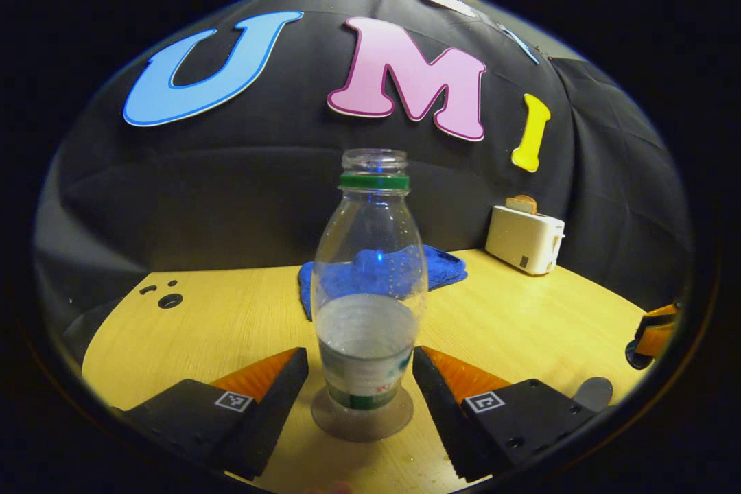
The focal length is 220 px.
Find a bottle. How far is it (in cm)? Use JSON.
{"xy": [369, 285], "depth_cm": 9.5}
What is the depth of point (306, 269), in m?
0.409
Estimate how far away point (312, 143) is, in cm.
34.3
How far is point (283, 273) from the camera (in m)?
0.432
